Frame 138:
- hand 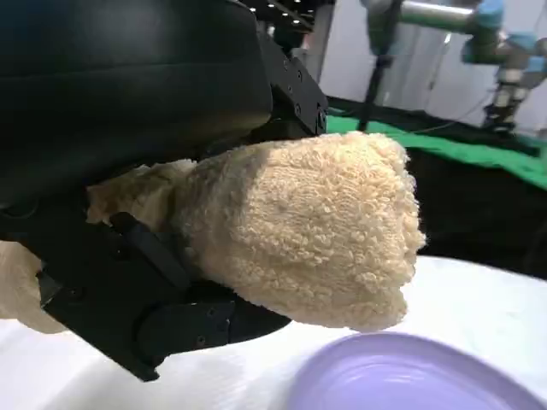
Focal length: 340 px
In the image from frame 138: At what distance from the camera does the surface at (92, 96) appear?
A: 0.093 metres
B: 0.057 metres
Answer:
B
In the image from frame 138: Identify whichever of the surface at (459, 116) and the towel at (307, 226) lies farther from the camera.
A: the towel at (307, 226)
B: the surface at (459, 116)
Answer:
B
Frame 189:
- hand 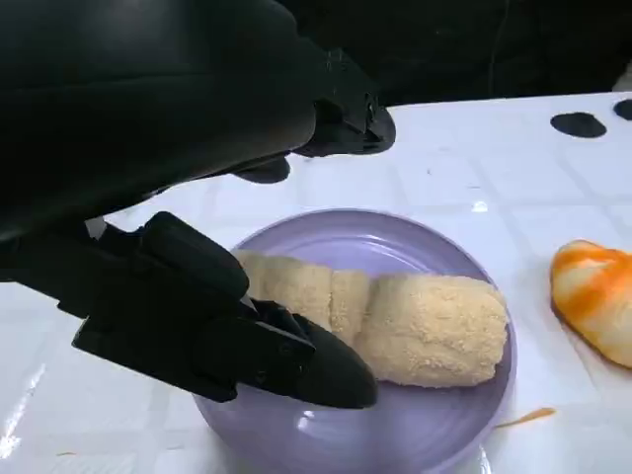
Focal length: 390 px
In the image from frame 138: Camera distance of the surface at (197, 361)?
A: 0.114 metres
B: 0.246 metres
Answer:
B
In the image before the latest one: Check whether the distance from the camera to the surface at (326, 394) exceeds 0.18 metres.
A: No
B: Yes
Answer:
B
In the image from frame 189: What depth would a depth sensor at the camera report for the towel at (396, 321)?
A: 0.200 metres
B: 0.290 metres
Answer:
A
